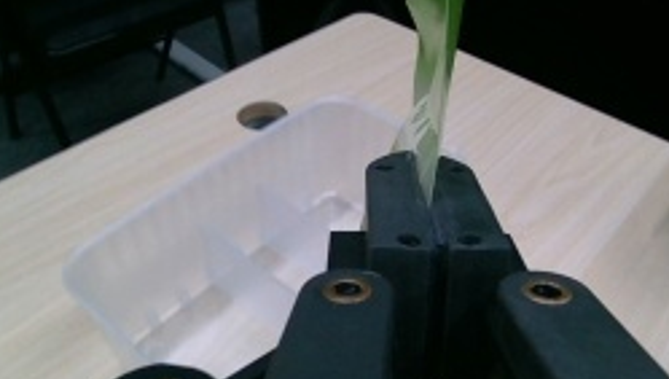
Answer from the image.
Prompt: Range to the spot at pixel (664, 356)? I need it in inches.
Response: 15.0 inches or so.

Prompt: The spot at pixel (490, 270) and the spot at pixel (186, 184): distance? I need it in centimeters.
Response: Straight line: 30.9 centimeters.

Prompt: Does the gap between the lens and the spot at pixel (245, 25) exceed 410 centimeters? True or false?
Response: False.

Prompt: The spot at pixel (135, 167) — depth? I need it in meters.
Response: About 0.520 meters.

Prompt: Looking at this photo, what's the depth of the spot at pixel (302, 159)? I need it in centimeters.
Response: Roughly 45.0 centimeters from the viewpoint.

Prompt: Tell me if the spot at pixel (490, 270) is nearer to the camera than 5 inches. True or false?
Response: True.

